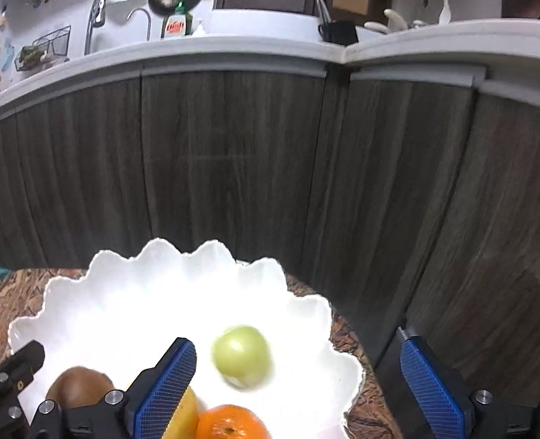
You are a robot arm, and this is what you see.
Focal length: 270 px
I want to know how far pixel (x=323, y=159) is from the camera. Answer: 62.1 cm
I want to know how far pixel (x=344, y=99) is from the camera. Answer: 54.5 cm
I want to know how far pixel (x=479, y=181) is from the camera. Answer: 20.9 cm
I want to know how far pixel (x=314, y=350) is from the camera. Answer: 17.8 cm
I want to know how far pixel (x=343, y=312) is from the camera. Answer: 54.0 cm
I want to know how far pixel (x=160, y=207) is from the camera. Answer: 62.6 cm
